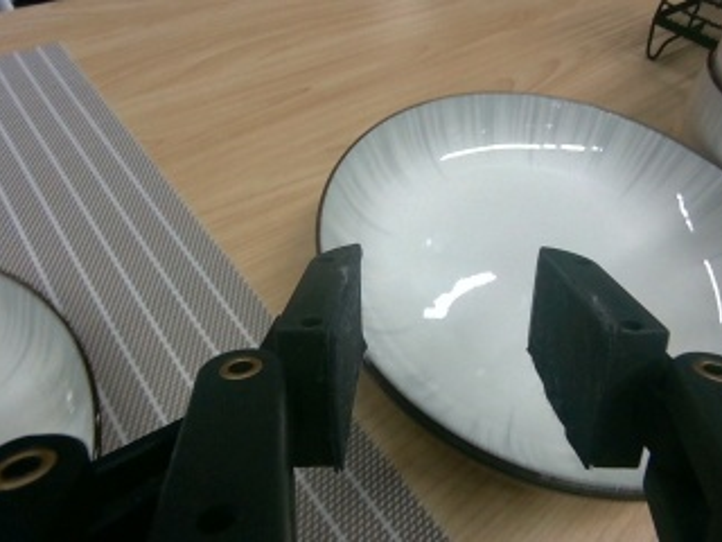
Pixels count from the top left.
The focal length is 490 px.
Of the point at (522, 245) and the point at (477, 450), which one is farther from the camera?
point at (522, 245)
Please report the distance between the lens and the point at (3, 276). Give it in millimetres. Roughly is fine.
166
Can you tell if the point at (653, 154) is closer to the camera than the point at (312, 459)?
no
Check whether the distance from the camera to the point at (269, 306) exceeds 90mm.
yes
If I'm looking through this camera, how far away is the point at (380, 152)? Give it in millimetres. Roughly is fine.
206
